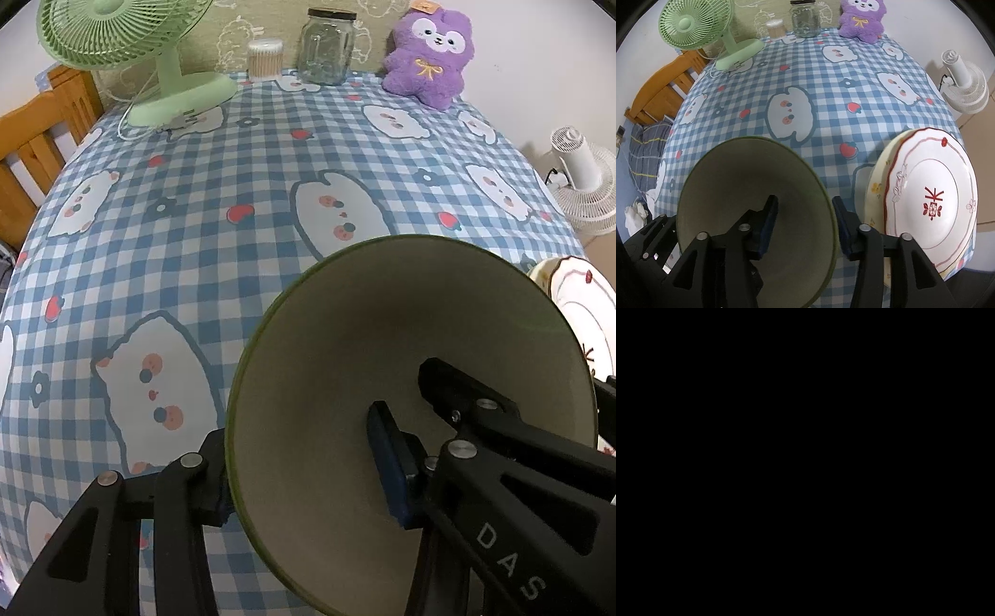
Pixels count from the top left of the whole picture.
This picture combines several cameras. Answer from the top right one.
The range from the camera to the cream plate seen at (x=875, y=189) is 12.8 cm.
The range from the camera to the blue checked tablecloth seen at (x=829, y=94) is 23.0 cm.
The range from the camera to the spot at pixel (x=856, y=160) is 18.5 cm.
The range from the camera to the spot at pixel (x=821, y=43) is 30.7 cm.
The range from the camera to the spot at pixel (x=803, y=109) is 22.4 cm.
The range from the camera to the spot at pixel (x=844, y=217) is 8.4 cm.
